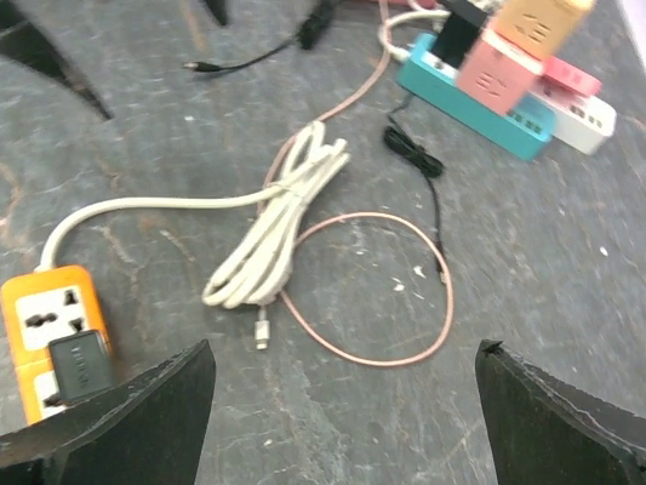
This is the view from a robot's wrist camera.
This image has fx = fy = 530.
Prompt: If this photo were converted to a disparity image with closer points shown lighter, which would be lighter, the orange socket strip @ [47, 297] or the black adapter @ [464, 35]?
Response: The orange socket strip.

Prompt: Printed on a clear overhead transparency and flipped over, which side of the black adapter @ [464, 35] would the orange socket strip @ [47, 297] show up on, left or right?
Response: Right.

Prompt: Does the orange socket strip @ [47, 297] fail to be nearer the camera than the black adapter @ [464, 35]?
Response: No.

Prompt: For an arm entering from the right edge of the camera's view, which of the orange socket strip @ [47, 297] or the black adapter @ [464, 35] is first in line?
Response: The black adapter.

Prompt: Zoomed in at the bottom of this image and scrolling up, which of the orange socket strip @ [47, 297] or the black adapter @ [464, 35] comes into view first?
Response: The orange socket strip.

